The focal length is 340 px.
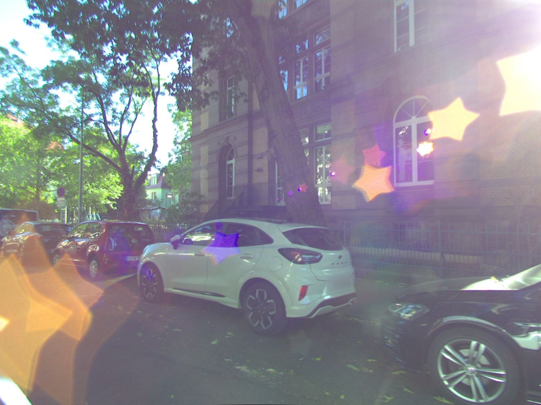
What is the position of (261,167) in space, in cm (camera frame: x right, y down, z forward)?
(-49, -174, 1731)

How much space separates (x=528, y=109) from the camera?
9164 millimetres

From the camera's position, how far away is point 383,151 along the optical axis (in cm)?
1195

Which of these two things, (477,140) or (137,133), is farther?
(137,133)

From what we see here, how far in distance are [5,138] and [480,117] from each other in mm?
36781

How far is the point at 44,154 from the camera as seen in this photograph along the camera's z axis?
26417mm

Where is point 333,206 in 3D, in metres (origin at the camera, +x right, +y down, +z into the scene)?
(2.55, 0.15, 13.79)

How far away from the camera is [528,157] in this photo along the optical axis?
912 centimetres

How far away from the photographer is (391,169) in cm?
1203

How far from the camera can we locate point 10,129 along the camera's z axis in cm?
2943

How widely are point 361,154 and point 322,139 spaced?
263 cm

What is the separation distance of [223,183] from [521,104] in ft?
47.2

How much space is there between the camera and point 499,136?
9.61m

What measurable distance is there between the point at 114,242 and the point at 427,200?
936cm

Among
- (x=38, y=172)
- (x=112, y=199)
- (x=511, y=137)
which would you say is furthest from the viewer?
(x=112, y=199)

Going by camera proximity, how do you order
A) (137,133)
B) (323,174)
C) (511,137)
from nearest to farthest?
1. (511,137)
2. (323,174)
3. (137,133)

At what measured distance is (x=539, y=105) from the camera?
8.97m

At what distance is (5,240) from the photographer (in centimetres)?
1210

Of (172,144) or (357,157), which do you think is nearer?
(357,157)

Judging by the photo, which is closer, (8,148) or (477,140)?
(477,140)

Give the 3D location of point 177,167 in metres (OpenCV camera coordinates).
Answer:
(-9.37, -3.44, 33.66)

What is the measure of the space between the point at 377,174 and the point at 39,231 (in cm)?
1165

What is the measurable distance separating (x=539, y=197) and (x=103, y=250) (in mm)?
10961
